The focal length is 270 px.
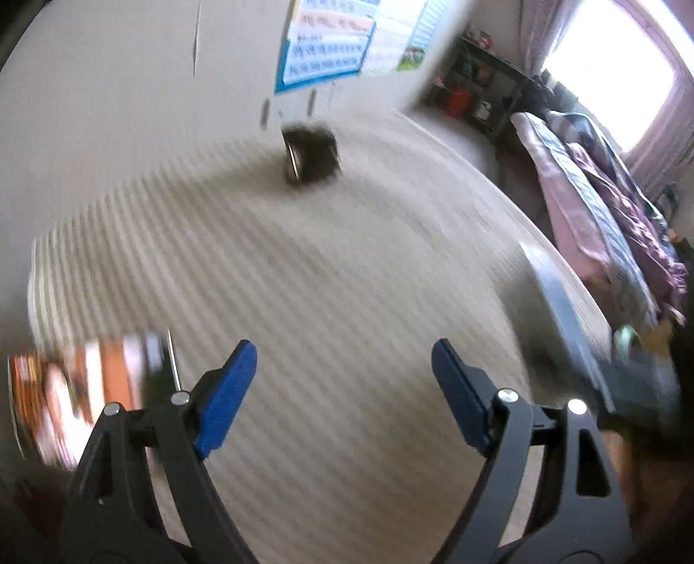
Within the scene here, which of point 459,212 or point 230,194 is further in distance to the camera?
point 459,212

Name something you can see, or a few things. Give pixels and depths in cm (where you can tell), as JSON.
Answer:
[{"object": "dark wrapper", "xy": [310, 154], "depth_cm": 21.7}, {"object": "bed", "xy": [607, 208]}, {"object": "carried carton", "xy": [564, 321]}, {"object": "phone", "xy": [86, 390]}]

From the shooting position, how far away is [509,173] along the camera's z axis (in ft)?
4.404

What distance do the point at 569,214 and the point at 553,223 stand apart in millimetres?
68

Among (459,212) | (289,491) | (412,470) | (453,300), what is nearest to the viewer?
(289,491)

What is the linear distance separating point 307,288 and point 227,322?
5.8 centimetres

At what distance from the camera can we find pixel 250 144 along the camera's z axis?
0.245m

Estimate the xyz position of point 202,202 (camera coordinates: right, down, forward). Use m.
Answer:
(-0.117, -0.057, 0.190)

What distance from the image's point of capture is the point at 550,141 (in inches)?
35.15

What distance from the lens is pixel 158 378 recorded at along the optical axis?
0.112 m

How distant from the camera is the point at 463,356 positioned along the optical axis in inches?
7.15

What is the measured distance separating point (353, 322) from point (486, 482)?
13.7 centimetres

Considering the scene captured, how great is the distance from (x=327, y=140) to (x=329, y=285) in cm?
13.1

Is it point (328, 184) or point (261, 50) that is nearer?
point (328, 184)

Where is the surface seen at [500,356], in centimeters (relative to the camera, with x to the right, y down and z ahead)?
(13.2, 7.1, 19.1)

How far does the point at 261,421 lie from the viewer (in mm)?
125

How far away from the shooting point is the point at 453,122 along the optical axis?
5.924ft

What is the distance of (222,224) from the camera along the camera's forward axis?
185 millimetres
